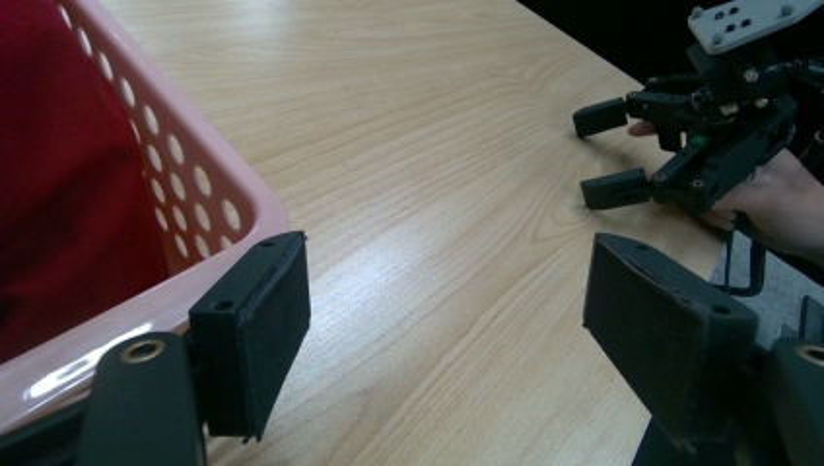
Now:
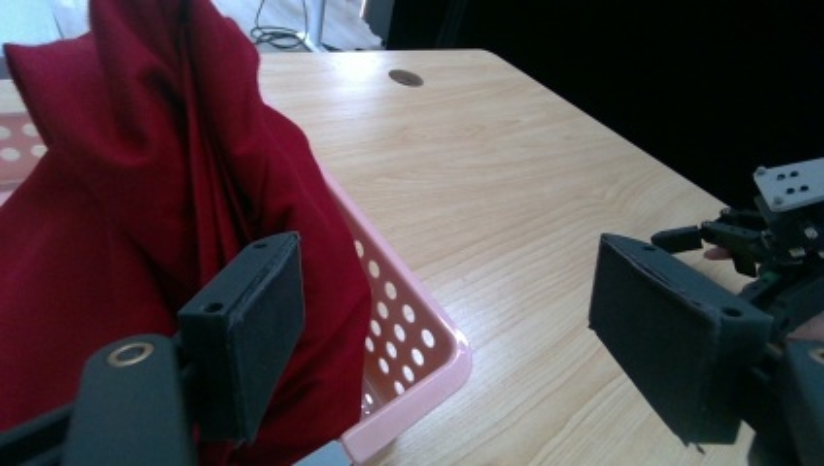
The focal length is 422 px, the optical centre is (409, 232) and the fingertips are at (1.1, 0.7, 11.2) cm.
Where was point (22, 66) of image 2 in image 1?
out of view
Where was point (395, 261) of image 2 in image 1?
[183, 111]
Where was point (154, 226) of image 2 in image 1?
out of view
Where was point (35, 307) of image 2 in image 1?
out of view
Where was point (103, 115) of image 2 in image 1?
out of view
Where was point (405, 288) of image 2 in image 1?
[195, 145]
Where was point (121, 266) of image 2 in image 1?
out of view
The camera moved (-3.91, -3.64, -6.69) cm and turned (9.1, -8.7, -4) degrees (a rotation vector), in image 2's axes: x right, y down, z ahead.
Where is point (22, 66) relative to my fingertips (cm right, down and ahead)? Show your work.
In image 1: out of view, so can't triangulate
Estimated depth ≈ 11.9 cm
Right of the camera = (x - centre x) · depth / focal length = (22 - 409) · 11.9 / 422 = -10.9 cm
Down from the camera = (y - centre y) · depth / focal length = (66 - 232) · 11.9 / 422 = -4.7 cm
Offset = (right, down, depth) - fingertips = (-10.9, -4.7, 11.9) - (1.1, 0.7, 11.2) = (-12.0, -5.4, 0.7) cm
If I closed now, would that point be between the fingertips? no
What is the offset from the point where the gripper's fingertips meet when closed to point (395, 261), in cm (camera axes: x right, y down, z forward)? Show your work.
In image 1: (183, 111)
Lens distortion: small
Corrected for the turn = (183, 111) rotated by (-9.1, 8.7, 4) degrees = (271, 174)
Shift in x = 271 - 395 = -124 px
Pixels from centre = 271 - 409 = -138 px
Depth = (focal length · move right - pixels from centre · move ahead) / shift = (422 · (-3.91) - (-138) · (-6.69)) / (-124) = (-1650.02 - 923.22) / (-124) = -2573.24 / (-124) = 20.8 cm
Right of the camera = (x - centre x) · depth / focal length = (395 - 409) · 20.8 / 422 = -0.7 cm
Down from the camera = (y - centre y) · depth / focal length = (261 - 232) · 20.8 / 422 = 1.4 cm
Offset = (right, down, depth) - fingertips = (-0.7, 1.4, 20.8) - (1.1, 0.7, 11.2) = (-1.8, 0.7, 9.6) cm
If I closed now, would that point be between the fingertips? no
